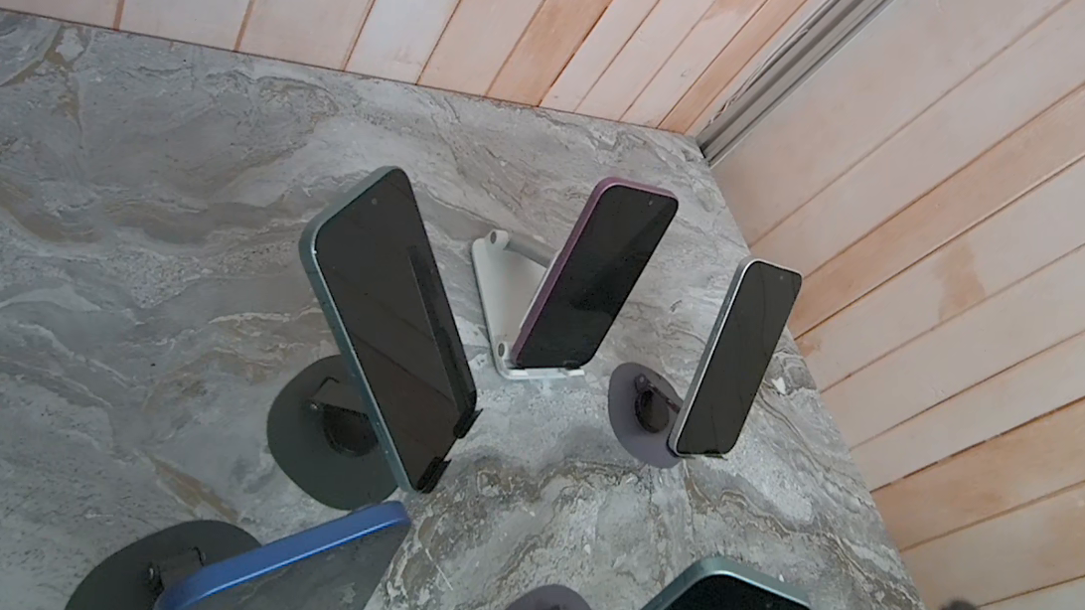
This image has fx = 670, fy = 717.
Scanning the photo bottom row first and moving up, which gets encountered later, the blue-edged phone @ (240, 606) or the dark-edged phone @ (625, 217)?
the dark-edged phone

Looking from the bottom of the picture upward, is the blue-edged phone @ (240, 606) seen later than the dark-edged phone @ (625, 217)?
no

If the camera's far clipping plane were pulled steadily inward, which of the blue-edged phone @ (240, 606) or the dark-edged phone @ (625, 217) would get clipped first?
the dark-edged phone

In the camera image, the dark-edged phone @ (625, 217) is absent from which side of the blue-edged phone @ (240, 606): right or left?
left

